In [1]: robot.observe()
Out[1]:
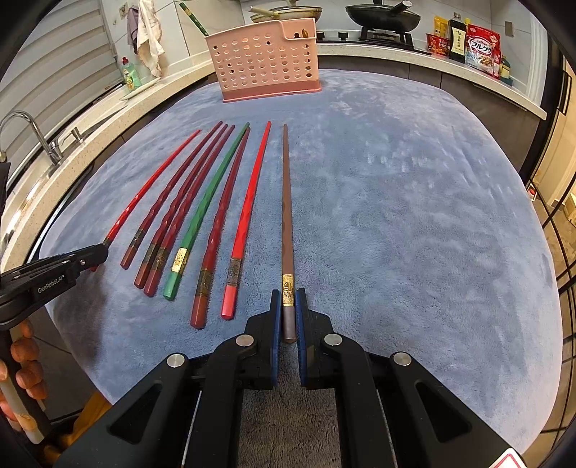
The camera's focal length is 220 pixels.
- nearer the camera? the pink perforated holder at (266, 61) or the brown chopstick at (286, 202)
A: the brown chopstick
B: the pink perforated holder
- A
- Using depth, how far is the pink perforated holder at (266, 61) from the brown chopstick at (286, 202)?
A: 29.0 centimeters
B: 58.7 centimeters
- A
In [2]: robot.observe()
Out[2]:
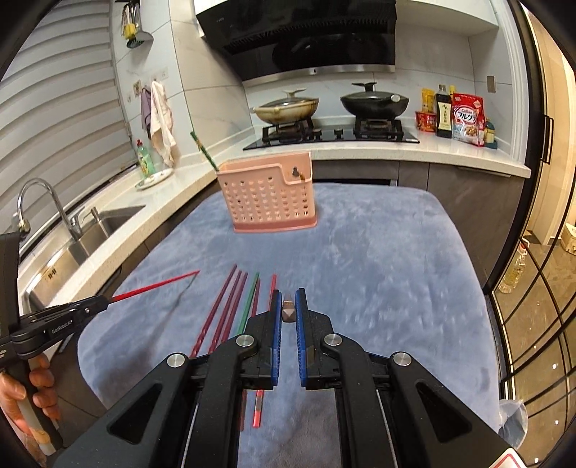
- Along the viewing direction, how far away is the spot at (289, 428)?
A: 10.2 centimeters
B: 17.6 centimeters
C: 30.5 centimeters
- B
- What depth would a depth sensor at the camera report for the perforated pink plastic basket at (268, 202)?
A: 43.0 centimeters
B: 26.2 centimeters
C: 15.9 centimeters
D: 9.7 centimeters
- A
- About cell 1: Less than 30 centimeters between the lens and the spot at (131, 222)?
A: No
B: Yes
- B
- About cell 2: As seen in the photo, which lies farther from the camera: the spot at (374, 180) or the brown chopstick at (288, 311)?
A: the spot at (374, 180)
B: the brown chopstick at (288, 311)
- A
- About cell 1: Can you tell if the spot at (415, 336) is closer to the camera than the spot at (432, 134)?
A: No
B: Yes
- B
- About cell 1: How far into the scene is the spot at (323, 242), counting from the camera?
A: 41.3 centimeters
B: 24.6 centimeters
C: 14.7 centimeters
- C
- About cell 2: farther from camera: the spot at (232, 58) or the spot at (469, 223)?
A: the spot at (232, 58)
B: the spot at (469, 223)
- A
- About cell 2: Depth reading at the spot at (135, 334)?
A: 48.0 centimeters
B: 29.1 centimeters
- B
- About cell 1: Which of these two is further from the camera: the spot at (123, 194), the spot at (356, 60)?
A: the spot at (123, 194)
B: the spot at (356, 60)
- B
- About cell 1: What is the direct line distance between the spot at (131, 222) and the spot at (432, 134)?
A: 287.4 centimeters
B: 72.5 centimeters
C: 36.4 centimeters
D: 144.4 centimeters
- C
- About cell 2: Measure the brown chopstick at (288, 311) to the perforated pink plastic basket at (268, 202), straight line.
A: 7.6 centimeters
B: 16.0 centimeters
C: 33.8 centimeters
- C
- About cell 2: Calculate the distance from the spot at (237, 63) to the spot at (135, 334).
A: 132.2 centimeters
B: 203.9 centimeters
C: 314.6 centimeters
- A
